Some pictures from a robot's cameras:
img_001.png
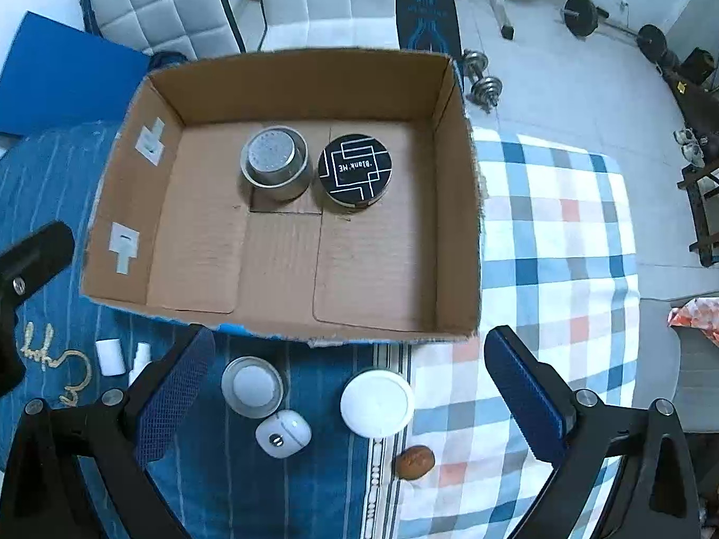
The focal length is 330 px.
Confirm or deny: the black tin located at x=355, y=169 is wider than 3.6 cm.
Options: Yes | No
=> Yes
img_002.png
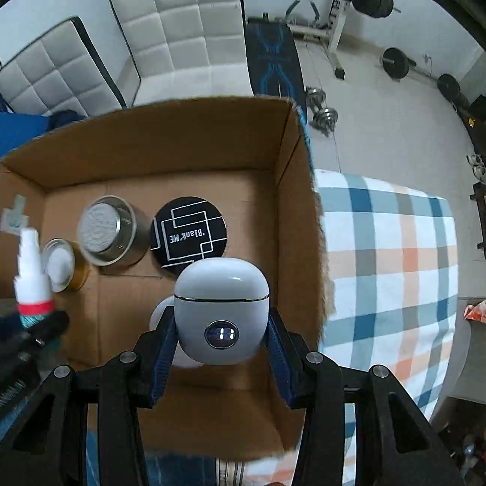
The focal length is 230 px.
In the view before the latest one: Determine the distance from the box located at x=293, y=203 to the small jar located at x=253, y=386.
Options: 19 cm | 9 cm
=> 19 cm
